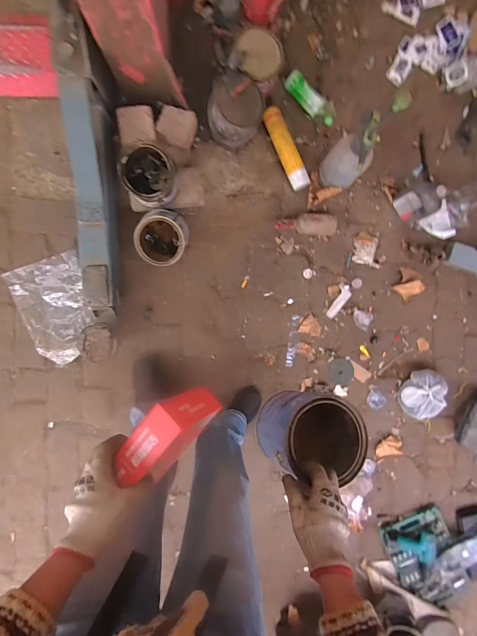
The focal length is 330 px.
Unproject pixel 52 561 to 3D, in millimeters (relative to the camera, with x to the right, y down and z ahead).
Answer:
(-225, 295, 400)

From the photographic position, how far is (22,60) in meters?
1.065

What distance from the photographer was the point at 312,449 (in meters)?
0.812

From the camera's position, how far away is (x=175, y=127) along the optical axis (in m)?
1.043

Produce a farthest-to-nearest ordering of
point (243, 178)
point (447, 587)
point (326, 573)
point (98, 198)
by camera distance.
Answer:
point (447, 587) → point (243, 178) → point (98, 198) → point (326, 573)

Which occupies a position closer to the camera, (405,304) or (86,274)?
(86,274)

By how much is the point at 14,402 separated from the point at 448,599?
6.171 ft

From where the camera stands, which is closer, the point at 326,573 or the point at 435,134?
the point at 326,573

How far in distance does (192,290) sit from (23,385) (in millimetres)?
713

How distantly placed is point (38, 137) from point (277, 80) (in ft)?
2.749

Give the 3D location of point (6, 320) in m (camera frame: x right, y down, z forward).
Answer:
(-0.848, 0.009, 1.209)

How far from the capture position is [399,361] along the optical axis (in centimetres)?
125.2

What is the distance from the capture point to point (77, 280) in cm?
118.4

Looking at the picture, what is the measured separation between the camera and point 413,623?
48.21 inches

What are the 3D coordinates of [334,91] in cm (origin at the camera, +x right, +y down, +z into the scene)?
(32.7, -77.4, 112.9)

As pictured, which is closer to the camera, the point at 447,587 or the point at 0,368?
the point at 0,368

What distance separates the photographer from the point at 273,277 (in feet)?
3.977

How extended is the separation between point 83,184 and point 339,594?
1.115m

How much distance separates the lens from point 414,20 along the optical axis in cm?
109.0

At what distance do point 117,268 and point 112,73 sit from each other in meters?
0.579

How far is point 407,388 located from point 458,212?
64.5 centimetres

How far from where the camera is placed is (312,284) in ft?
3.988

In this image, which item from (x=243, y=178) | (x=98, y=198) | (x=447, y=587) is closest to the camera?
(x=98, y=198)
